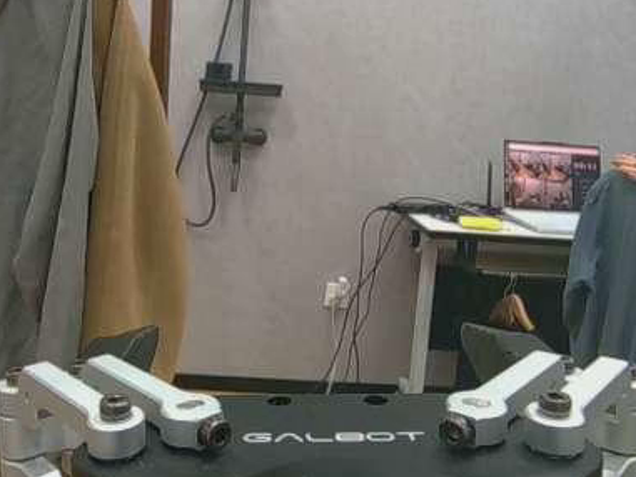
Operator: Relative to the camera, is the spot at (x=606, y=306) farther off than the spot at (x=548, y=169)? Yes or no?
Robot: no
Operator: Where along the depth axis is the spot at (x=266, y=25), counting from the camera, in centimeters? Reply in plain English.
Robot: Seen from the camera, the spot at (x=266, y=25) lies at a depth of 220 centimeters.
Operator: At what distance from the camera does the spot at (x=436, y=15) appear, in centimeters? Reply in plain English.
Robot: Measured from the camera, the spot at (x=436, y=15) is 225 centimeters away.
Operator: distance camera the spot at (x=116, y=286)
Measure in centimeters. Reply in plain English.
Robot: From where the picture was taken, the spot at (x=116, y=286) is about 75 centimeters away.
Operator: Does the spot at (x=274, y=316) lie beyond 300 centimeters of the camera? Yes or no?
Robot: no
